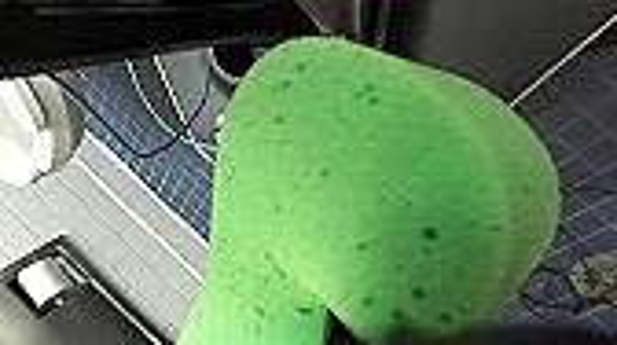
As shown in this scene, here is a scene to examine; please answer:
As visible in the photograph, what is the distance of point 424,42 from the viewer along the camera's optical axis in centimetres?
33.7

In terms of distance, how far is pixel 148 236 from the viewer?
3.433ft

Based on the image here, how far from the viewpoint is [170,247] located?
1.064 m

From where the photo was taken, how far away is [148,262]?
1003 millimetres

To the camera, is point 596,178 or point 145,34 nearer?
point 145,34

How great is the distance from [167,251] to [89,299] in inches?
9.65

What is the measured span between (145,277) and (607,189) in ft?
3.714

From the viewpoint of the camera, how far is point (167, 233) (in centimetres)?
108.5

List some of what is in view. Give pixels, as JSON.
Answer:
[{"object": "thin cable", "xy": [148, 100]}, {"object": "bright green sponge", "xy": [369, 192]}]

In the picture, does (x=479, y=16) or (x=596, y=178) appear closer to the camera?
(x=479, y=16)

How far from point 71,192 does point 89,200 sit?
0.185 ft

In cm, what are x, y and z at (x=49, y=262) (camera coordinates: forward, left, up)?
(84.9, 66.7, -23.2)

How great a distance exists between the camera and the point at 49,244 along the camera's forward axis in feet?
2.907

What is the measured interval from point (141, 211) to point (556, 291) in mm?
1162

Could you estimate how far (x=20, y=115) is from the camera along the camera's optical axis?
1.559ft

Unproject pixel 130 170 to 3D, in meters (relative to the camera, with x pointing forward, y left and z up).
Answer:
(1.146, 0.607, 0.017)

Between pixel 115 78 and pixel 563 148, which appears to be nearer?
pixel 563 148

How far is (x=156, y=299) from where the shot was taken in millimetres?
954
